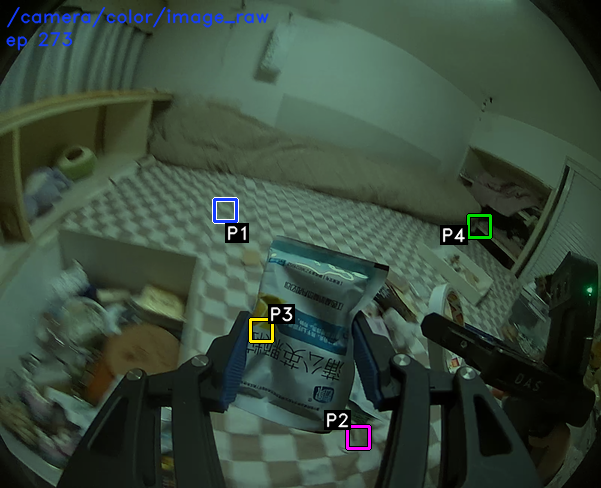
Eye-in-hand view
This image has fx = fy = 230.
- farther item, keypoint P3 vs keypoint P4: keypoint P4
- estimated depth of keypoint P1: 65 centimeters
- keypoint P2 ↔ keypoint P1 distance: 64 centimeters
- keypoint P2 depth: 24 centimeters
